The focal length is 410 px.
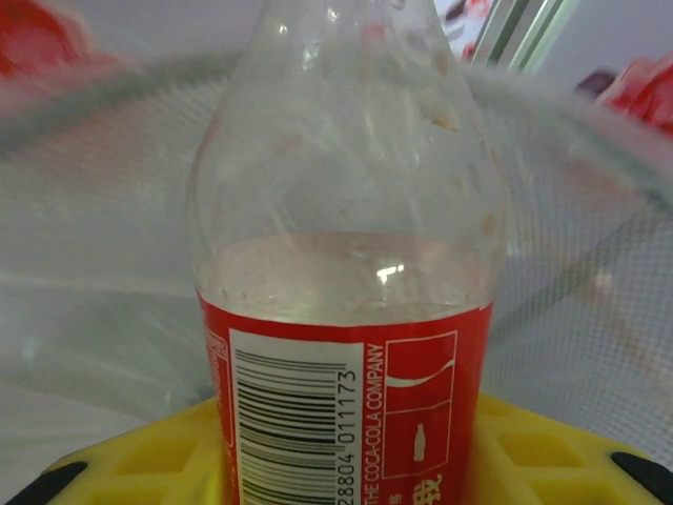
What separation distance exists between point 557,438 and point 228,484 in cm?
5.5

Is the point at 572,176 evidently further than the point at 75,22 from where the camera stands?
No

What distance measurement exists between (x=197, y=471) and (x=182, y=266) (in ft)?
0.445

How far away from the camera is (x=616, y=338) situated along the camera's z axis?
0.525 feet

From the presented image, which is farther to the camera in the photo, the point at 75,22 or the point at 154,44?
the point at 154,44

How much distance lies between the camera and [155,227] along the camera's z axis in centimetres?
16.1

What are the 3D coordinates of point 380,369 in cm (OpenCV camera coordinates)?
(0.5, 1.5, 5.4)

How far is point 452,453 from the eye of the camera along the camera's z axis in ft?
0.207

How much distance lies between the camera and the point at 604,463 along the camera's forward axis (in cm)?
6.0

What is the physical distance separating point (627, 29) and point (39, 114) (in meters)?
0.293

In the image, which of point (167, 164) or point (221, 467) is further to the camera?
point (167, 164)

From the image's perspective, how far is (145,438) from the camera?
0.234 feet

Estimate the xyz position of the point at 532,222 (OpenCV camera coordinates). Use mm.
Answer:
(81, -13, 171)

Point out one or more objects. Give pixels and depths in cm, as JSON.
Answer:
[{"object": "Coca-Cola bottle", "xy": [347, 263], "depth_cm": 6.1}]

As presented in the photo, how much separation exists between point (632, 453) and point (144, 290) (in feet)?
0.566

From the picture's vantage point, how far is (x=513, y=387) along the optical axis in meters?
0.221

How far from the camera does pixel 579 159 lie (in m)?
0.144

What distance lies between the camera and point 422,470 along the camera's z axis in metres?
0.059
